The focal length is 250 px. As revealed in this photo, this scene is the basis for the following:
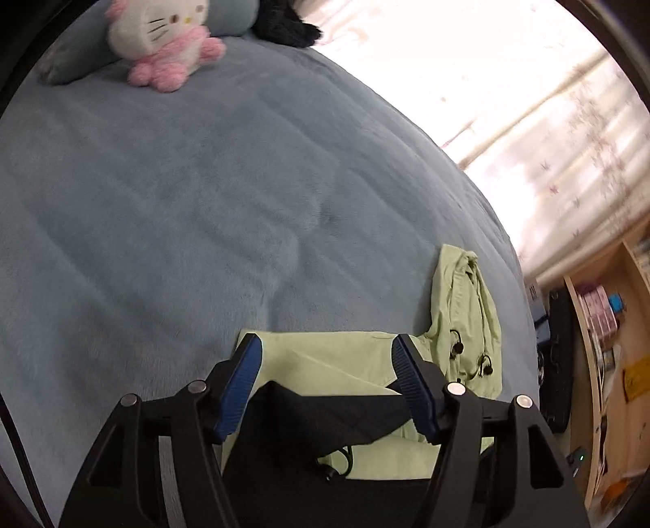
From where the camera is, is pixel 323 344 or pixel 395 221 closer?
pixel 323 344

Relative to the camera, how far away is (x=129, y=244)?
0.140 metres

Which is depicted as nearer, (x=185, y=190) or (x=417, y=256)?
(x=185, y=190)

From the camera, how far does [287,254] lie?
226 mm

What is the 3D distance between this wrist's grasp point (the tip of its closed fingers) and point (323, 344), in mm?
71

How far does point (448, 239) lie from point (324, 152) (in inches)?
11.41

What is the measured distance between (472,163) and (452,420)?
3.908 feet

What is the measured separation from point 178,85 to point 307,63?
0.431 meters

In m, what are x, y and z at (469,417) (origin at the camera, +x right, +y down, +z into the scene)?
(0.044, 0.043, 0.057)

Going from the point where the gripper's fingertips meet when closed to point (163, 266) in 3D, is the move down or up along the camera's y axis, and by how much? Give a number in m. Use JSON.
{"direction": "up", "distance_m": 0.041}

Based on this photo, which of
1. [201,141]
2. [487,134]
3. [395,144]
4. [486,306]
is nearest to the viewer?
[201,141]

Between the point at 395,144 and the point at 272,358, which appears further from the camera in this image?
the point at 395,144

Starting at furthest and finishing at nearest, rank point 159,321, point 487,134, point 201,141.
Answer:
point 487,134 > point 201,141 > point 159,321

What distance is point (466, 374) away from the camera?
11.84 inches

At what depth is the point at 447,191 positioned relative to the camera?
0.592 metres

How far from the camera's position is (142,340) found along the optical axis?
0.124 meters

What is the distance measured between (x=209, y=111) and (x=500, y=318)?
68.6 cm

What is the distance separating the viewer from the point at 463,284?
1.173 ft

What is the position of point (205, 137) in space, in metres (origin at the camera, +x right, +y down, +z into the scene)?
(-0.128, -0.150, 0.220)

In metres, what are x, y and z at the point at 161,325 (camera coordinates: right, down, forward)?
(-0.105, 0.033, 0.136)

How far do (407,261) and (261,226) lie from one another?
206 mm

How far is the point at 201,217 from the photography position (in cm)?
18.8

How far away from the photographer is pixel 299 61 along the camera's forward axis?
1.550ft

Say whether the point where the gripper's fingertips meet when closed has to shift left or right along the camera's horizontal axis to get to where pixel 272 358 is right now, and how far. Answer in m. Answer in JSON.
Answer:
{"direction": "left", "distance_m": 0.036}

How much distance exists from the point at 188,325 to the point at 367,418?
15.5cm

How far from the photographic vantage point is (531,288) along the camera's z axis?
1.093 m

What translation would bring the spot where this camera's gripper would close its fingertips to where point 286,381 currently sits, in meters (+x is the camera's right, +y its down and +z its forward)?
(-0.027, 0.042, 0.037)
